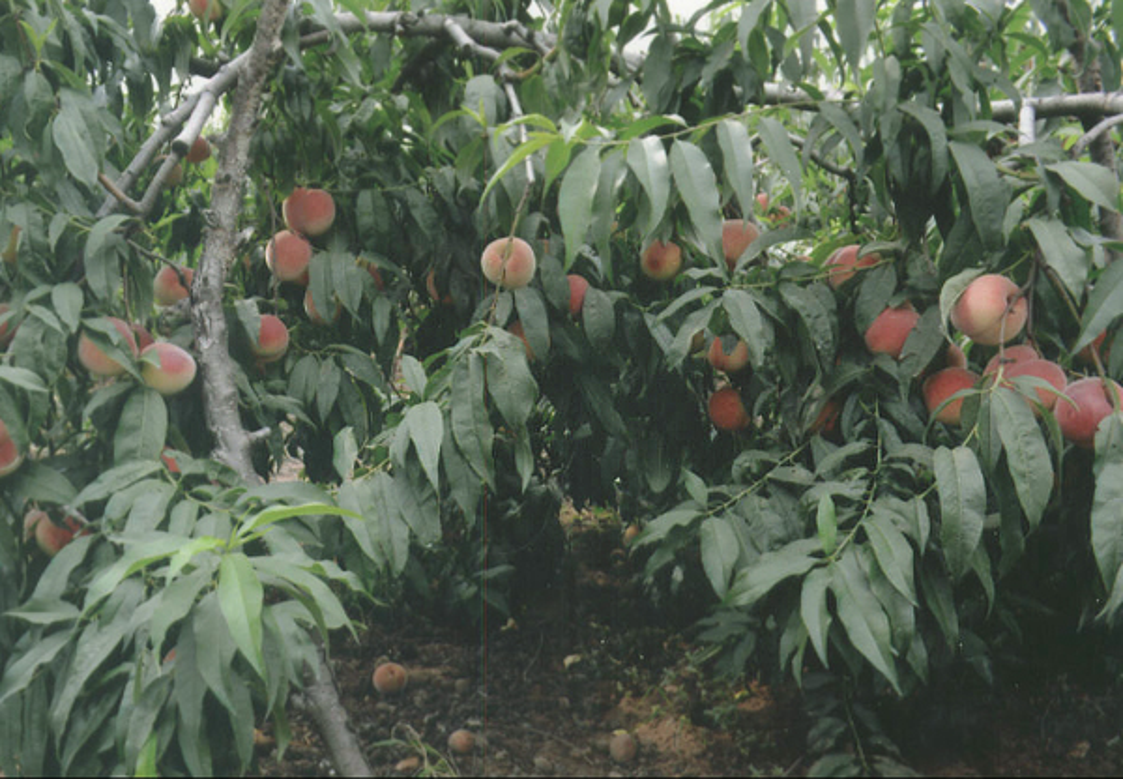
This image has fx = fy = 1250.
**Question:** How far does the camera sit from the green leaf at (x=863, y=617)?
a) 3.15 meters b) 1.56 meters c) 2.22 meters d) 1.10 meters
**Answer:** d)

**Question:** Estimate the distance from the camera to the narrow elongated leaf at (x=1024, y=452).
a) 0.55 meters b) 1.10 meters
**Answer:** b)

**Question:** does the surface at (x=470, y=373) exceed 0.7 meters in distance from the camera
a) Yes b) No
**Answer:** a)

**Question:** Please tell me the depth of the ripe peach at (x=991, y=309) as seen from the camera.
a) 1.22 meters b) 2.58 meters c) 0.57 meters
**Answer:** a)

**Question:** Report the point-to-point distance between the narrow elongated leaf at (x=1024, y=452) and the ripe peach at (x=991, y=309).
a) 0.09 meters b) 0.18 meters
**Answer:** b)

**Question:** Where along the depth axis is the surface at (x=29, y=68), counting from the camera?
a) 2.72 meters b) 1.89 meters c) 1.31 meters
**Answer:** c)

